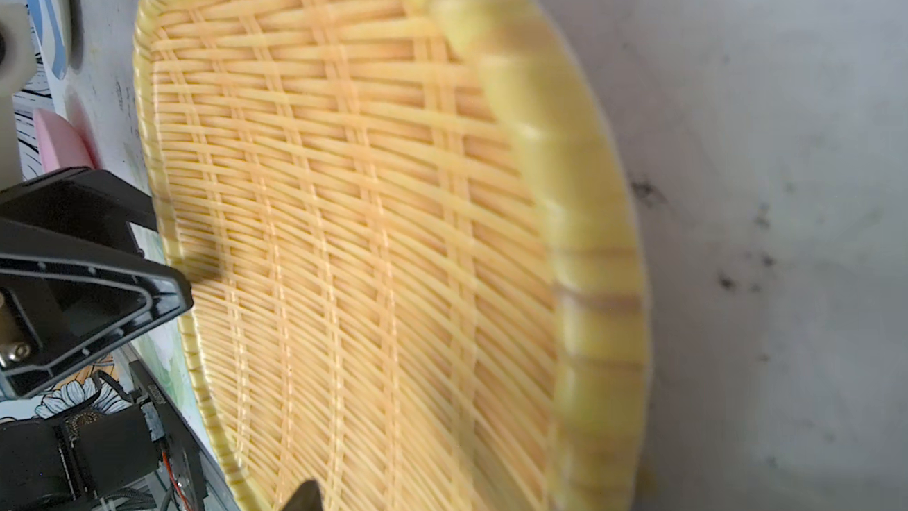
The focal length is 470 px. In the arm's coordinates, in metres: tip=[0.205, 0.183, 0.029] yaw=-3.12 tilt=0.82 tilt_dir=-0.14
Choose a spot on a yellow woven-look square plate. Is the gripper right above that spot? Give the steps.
Yellow woven-look square plate: pixel (396, 216)
Where the gripper would land: (475, 478)
Gap right in the picture ≈ -0.026 m
Gap up in the picture ≈ 0.049 m
Picture right, in the arm's axes = (cos(yaw), sin(yaw)) = (cos(-3.12), sin(-3.12)) = (-1.000, -0.022)
Picture up, in the arm's axes = (-sin(yaw), cos(yaw)) = (0.022, -1.000)
Move = gap right * picture right + gap up * picture up = -0.026 * (-1.000, -0.022) + 0.049 * (0.022, -1.000) = (0.027, -0.048) m
New position = tip + move = (0.205, 0.183) + (0.027, -0.048) = (0.232, 0.135) m
Distance to move = sqrt(0.027^2 + (-0.048)^2) = 0.055 m
Lined up (within 0.02 m)? 0.055 >= 0.02, so no
